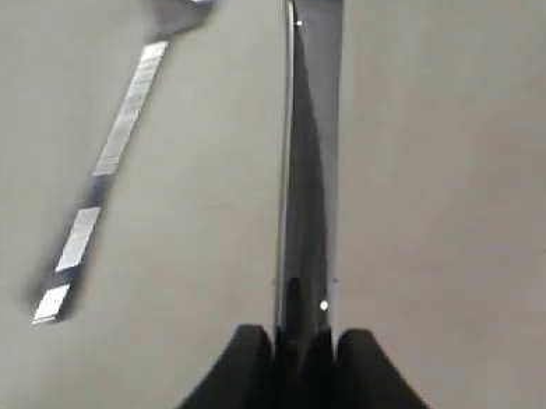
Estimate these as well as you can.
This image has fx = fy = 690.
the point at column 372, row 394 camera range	92 millimetres.
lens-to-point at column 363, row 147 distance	261 millimetres.
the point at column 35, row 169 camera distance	279 millimetres.
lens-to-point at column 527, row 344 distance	268 millimetres.
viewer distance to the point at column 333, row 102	260 millimetres.
